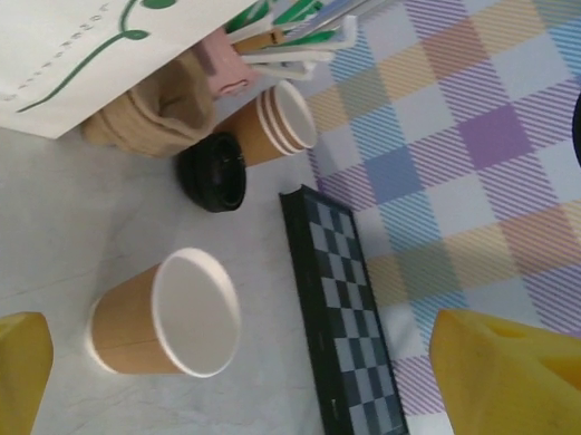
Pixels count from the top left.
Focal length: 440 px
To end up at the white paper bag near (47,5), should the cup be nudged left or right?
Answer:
Left
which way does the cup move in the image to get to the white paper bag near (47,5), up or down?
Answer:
Up
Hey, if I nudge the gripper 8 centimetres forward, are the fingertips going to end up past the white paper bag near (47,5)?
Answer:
No
